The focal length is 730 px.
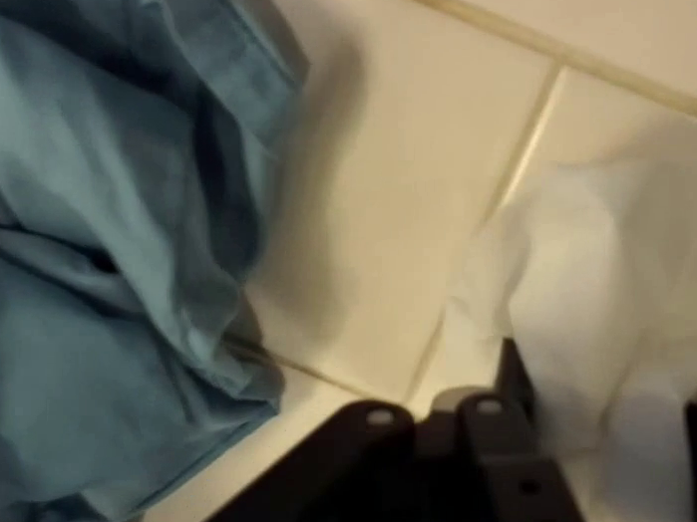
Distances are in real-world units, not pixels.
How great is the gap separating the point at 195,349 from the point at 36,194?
52 millimetres

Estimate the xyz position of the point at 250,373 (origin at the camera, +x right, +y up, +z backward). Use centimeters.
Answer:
(-2.7, -3.2, -20.8)

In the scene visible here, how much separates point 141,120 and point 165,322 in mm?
48

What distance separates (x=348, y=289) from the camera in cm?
20.9

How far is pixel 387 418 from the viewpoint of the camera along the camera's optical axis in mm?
120

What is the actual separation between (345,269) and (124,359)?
6.2 cm

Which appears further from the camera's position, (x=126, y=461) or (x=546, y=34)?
(x=126, y=461)

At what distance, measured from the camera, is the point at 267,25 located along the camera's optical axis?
18.4cm

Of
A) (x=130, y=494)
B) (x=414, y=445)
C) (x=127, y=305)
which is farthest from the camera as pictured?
(x=130, y=494)

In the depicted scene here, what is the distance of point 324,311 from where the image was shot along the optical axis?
0.21 meters

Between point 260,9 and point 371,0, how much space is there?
0.092 feet

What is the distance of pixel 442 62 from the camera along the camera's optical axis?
0.573 ft

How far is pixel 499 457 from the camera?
10.4 centimetres

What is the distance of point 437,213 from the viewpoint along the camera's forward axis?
19.1 cm

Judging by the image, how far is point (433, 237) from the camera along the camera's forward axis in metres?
0.20

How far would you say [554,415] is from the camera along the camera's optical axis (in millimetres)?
121

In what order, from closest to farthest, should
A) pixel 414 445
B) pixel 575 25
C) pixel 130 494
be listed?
1. pixel 414 445
2. pixel 575 25
3. pixel 130 494

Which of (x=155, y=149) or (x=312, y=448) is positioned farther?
(x=155, y=149)

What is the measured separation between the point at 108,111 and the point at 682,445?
0.443 ft

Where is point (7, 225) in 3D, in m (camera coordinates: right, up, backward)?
(-0.083, 0.009, -0.190)

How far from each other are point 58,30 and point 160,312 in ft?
0.23

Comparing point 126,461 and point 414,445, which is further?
point 126,461

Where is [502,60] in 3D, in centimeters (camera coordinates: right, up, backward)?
(3.6, 4.7, -17.0)
